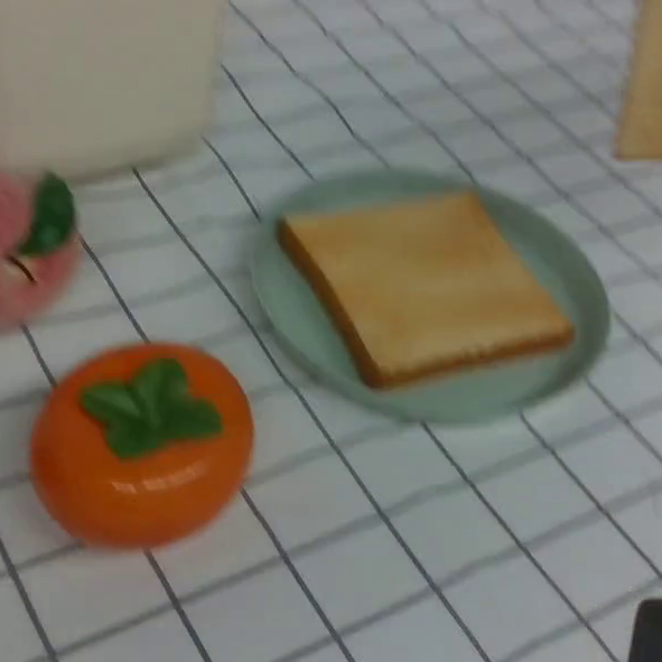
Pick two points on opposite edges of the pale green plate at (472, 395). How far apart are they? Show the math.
True size ≈ 18.2 cm
Edge pixels: (257, 239), (598, 357)
Apparent size = √((598 − 257)² + (357 − 239)²) = 361 px
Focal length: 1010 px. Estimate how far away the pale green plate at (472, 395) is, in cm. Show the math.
Distance from the camera = focal length × true size ÷ apparent size = 1010 × 18.2 ÷ 361 = 50.9 cm
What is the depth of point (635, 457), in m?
0.50
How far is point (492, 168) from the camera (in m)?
0.64
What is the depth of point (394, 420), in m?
0.47
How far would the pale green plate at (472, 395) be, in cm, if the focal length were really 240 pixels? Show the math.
Distance from the camera = focal length × true size ÷ apparent size = 240 × 18.2 ÷ 361 = 12.1 cm
